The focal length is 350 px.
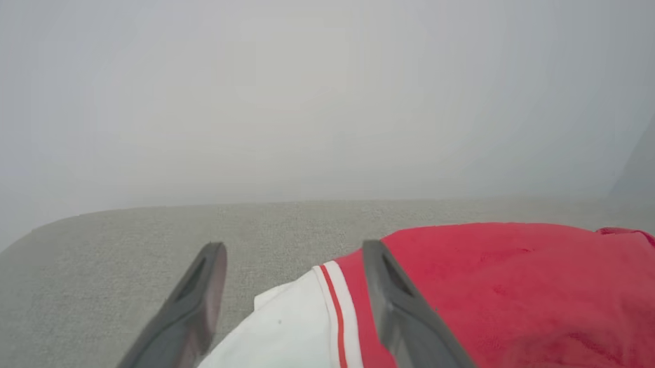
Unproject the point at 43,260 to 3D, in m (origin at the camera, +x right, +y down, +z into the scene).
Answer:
(-0.276, 0.074, 0.305)

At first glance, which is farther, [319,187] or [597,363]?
[319,187]

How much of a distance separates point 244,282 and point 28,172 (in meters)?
0.450

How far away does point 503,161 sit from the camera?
634 millimetres

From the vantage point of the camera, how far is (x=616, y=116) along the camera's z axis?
63.7 cm

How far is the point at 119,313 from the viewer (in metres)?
0.244

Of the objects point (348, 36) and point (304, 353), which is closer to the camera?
point (304, 353)

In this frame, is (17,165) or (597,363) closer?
(597,363)

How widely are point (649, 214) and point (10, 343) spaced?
0.572 m

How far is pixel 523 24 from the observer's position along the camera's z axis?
1.722ft

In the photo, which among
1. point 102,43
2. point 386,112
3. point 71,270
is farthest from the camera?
point 386,112

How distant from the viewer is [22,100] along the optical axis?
0.431 m

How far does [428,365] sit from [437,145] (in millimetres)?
560

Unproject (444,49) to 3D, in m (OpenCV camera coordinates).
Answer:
(0.169, -0.196, 0.518)

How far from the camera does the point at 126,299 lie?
257 mm

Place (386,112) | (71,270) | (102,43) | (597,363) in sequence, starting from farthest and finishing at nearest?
(386,112) → (102,43) → (71,270) → (597,363)

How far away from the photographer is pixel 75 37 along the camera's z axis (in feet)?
1.344

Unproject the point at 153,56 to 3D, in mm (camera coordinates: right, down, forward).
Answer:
(-229, -169, 439)

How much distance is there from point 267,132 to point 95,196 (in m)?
0.295

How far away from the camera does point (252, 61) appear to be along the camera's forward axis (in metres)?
0.468

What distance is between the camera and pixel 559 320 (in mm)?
212

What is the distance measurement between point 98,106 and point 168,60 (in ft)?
0.397

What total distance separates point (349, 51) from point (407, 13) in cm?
9.1
